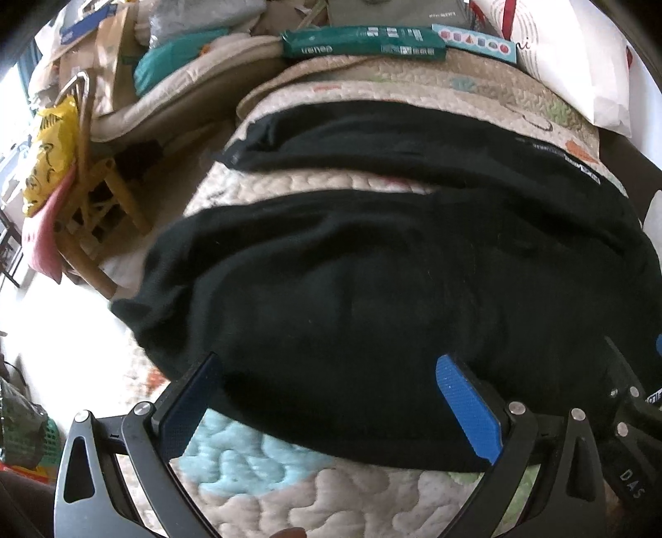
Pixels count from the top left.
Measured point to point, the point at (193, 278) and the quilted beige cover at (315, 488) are 133 millimeters apart.
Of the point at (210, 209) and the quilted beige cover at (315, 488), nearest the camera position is the quilted beige cover at (315, 488).
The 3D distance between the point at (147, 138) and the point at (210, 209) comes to 531 millimeters.
